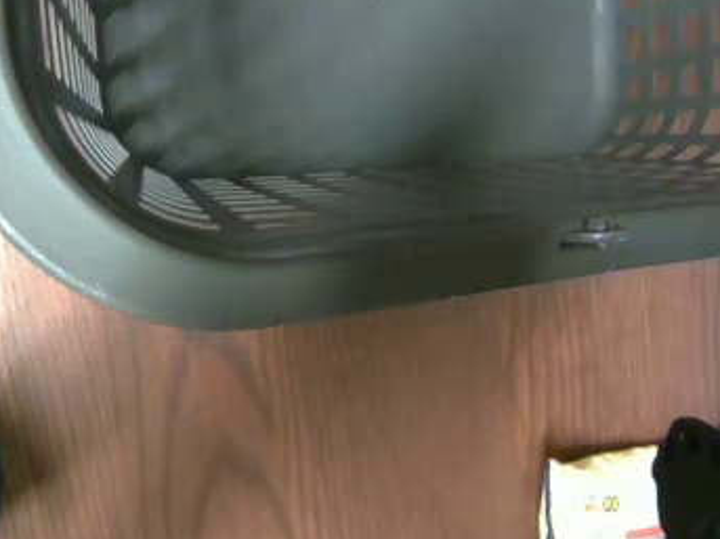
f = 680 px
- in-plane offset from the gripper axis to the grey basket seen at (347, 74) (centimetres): 1.6 to the right and 3.5 down
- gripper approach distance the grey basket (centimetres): 35.8
